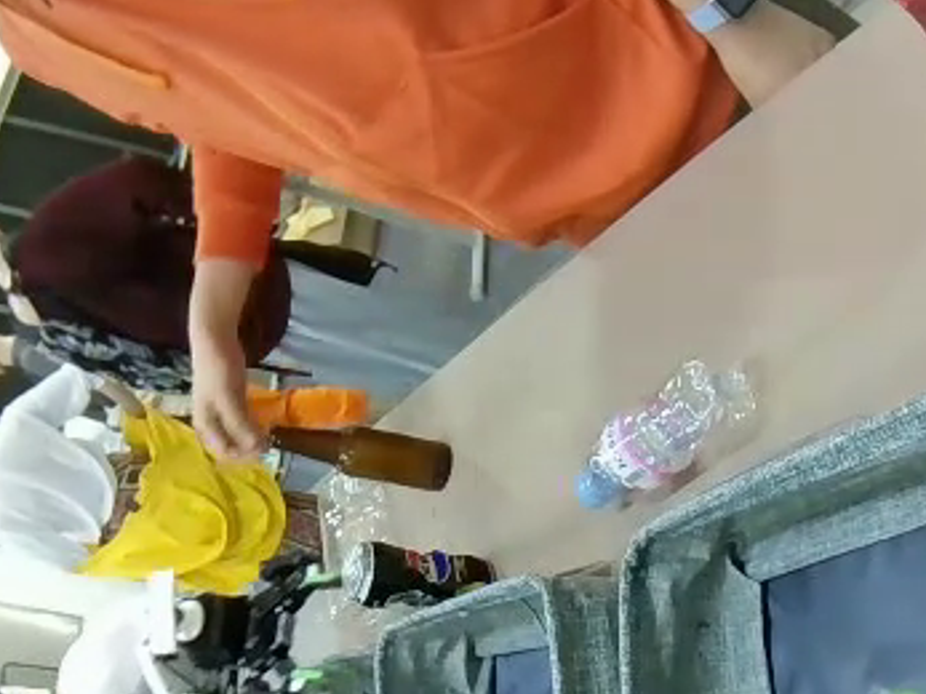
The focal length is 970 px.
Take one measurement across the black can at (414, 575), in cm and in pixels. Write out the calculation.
Real size ≈ 14.4 cm
Opposite edges: (342, 575), (495, 575)
Apparent size = 495 - 342 = 153 px
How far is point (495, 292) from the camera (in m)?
3.219
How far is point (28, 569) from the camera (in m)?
5.448
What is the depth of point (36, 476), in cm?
228.7
